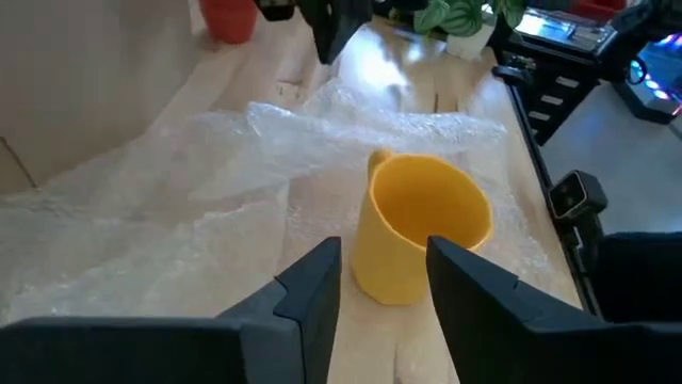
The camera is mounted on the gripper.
distance from camera to the mug seen at (417, 229)	11.9 in
which farther the spot at pixel (569, 289) or the spot at pixel (611, 101)	The spot at pixel (611, 101)
camera depth of the spot at pixel (508, 356)	2.6 in
the spot at pixel (28, 251) vs the spot at pixel (428, 129) nearer camera	The spot at pixel (28, 251)
foreground pick, the spot at pixel (304, 86) vs the spot at pixel (570, 150)	The spot at pixel (304, 86)
